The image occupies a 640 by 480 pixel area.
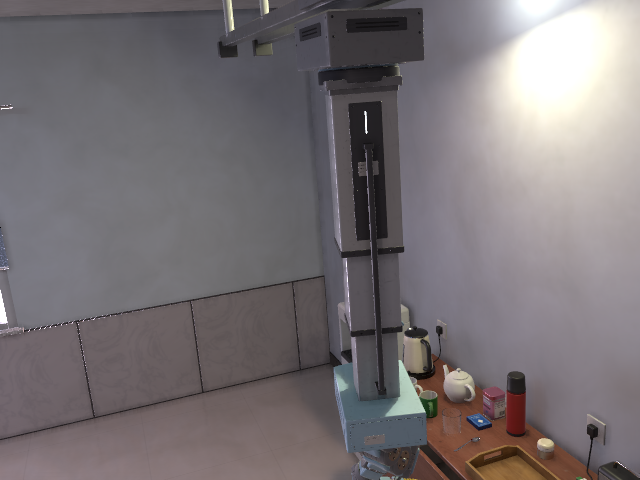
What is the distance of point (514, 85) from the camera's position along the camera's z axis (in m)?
2.356

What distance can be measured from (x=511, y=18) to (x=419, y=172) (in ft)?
3.300

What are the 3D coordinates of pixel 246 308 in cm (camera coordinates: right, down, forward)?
(-56.8, 52.9, 471.0)

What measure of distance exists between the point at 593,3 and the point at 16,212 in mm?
3594

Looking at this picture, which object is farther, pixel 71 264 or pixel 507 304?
pixel 71 264

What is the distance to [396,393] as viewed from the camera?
1564 millimetres

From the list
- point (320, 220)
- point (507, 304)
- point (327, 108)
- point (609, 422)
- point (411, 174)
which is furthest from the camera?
point (320, 220)

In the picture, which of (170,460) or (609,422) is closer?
(609,422)

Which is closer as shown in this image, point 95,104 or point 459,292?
point 459,292

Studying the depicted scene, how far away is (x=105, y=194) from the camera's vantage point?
4191 millimetres

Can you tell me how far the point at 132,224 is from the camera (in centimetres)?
429.5

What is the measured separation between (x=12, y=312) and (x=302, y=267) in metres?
2.085

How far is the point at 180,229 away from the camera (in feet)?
14.497

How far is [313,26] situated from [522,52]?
125.3 cm

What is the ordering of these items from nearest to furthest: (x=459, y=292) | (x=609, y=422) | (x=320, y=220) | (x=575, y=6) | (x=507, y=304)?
(x=575, y=6) < (x=609, y=422) < (x=507, y=304) < (x=459, y=292) < (x=320, y=220)

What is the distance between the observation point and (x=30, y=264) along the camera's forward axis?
411.9 cm

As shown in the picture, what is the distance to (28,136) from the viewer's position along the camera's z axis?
3.953 meters

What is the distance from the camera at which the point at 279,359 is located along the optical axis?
4.900m

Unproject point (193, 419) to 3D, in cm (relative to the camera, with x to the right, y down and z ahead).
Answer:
(-90.6, 128.6, 436.7)

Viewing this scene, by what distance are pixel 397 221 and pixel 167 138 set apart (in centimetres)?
315.7

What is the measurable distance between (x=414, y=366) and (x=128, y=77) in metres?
2.672

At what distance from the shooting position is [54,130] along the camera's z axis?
13.117ft

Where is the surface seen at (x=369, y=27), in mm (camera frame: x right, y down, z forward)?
(104, -447, 1284)
